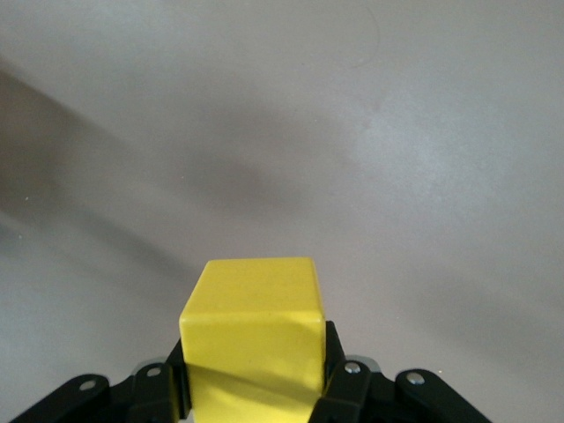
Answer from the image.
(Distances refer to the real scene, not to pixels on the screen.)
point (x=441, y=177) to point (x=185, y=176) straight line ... 28cm
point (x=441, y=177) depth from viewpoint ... 36cm
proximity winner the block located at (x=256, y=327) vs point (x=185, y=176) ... the block located at (x=256, y=327)
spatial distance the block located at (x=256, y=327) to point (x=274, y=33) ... 32cm
